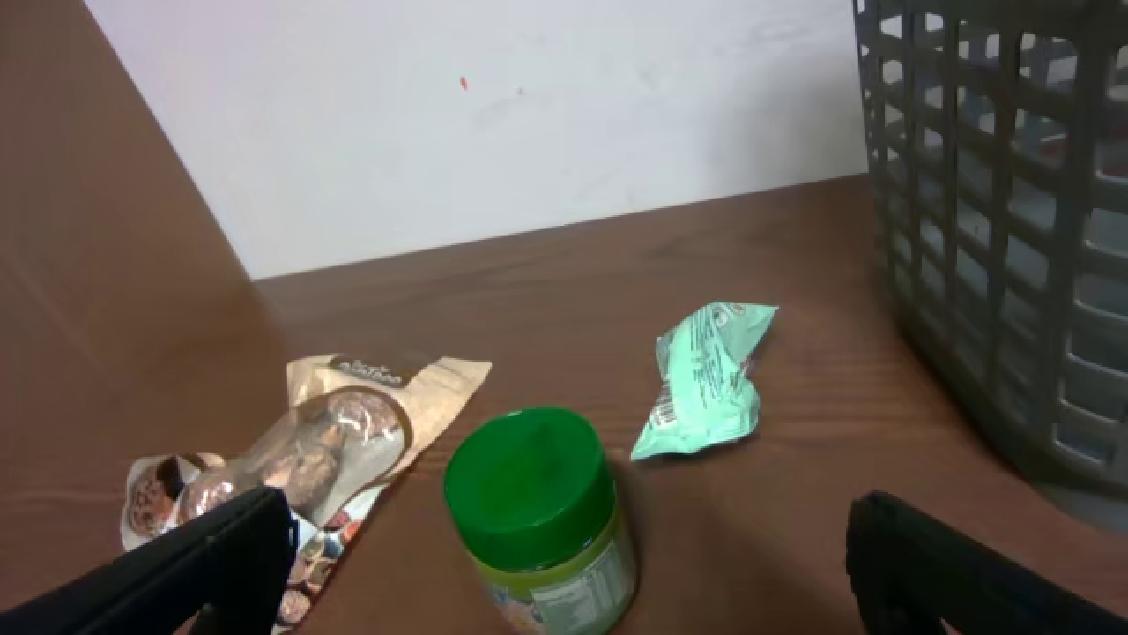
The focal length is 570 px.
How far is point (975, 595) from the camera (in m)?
0.065
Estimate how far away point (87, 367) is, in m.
0.533
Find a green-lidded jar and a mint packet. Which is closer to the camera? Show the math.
Green-lidded jar: pixel (526, 484), depth ~ 22.1 cm
Mint packet: pixel (707, 406), depth ~ 29.3 cm
Compare the depths: 22.1 < 29.3
Answer: green-lidded jar
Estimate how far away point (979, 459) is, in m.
0.273
